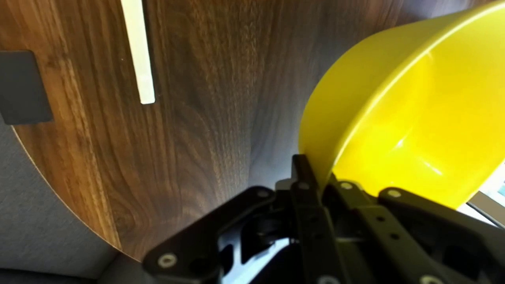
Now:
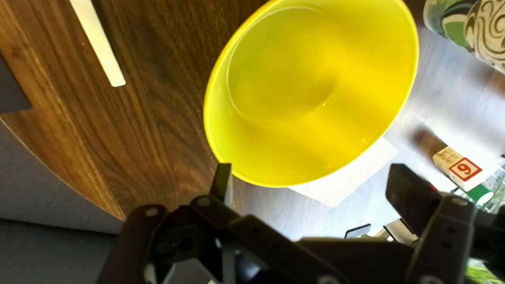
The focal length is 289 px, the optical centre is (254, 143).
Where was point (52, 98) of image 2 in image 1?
[76, 112]
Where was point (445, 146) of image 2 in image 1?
hidden
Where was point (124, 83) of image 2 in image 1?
[153, 100]
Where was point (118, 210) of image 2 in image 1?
[114, 237]
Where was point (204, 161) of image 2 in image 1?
[211, 185]
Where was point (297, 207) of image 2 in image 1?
hidden
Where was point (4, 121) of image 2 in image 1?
[16, 133]
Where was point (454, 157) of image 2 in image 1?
hidden
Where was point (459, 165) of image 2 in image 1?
hidden
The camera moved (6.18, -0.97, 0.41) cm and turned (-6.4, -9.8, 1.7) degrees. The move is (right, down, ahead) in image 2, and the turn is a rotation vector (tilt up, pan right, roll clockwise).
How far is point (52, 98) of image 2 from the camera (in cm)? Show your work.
Match in image 1: (76, 112)
Lens distortion: small
Without the rotation = (76, 112) rotated by (6.4, 9.8, -1.7) degrees = (135, 87)
Disparity in x = 135 - 52 = 83 px
Pixels from centre = 135 - 254 = -119 px
Depth = (focal length · move right - pixels from centre · move ahead) / disparity = (289 · 6.18 - (-119) · 0.41) / 83 = (1786.02 - (-48.79)) / 83 = 1834.81 / 83 = 22.1 cm
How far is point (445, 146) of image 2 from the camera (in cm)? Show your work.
Match in image 1: hidden, so can't triangulate
Depth by eye ≈ 44.4 cm
